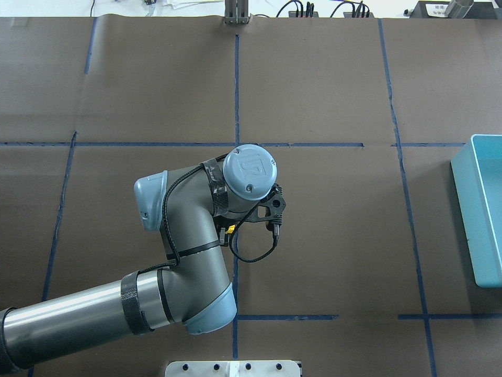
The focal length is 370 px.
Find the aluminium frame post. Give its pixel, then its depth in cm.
(230, 9), 98.4 cm
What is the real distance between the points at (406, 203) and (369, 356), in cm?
34.7
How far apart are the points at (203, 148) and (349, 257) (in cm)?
42.2
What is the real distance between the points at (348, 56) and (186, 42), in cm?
44.3
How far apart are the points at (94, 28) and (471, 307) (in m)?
1.16
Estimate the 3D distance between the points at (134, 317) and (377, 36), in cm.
95.5
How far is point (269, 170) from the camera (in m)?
0.50
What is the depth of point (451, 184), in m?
0.86
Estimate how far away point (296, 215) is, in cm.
83.6
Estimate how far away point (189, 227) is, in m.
0.48
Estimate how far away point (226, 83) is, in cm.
96.6
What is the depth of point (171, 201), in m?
0.48
